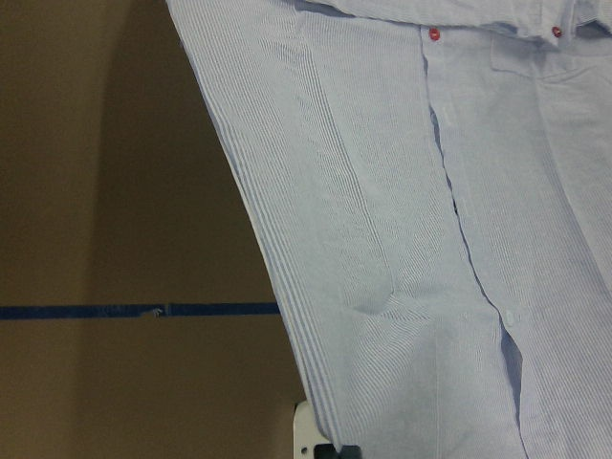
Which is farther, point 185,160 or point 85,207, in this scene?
point 185,160

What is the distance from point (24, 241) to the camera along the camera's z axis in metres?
0.338

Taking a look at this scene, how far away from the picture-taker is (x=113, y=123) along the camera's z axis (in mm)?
361

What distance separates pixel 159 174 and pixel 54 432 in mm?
213

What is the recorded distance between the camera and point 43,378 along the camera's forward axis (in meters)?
0.334

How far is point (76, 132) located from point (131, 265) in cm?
11.4

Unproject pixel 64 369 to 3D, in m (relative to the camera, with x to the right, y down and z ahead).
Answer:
(-0.185, 0.105, 0.338)

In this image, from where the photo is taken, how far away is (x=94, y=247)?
35.2 centimetres

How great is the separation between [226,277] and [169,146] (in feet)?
0.393

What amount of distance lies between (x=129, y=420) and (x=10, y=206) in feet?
0.618

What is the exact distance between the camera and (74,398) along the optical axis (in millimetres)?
338

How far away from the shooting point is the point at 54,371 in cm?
33.6

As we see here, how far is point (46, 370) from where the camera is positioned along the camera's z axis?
0.335 meters

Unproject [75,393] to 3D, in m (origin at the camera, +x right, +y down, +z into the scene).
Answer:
(-0.177, 0.123, 0.339)

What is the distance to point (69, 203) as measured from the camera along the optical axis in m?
0.348

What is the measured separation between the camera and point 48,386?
334 millimetres

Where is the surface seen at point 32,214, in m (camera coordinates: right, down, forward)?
(-0.210, -0.013, 0.340)

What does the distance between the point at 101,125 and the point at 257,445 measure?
0.959 feet

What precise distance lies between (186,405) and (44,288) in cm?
14.4
